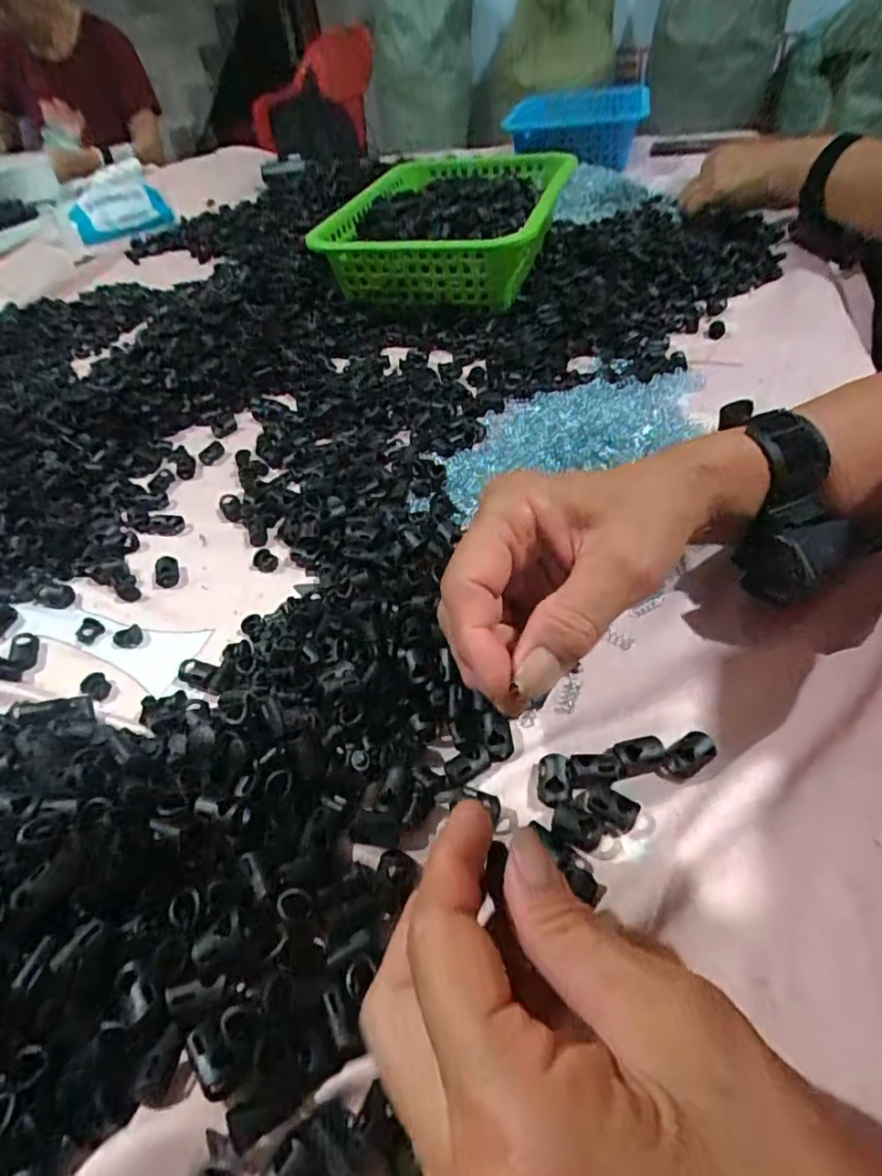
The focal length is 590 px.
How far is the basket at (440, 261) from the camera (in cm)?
65.1
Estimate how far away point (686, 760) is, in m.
0.247
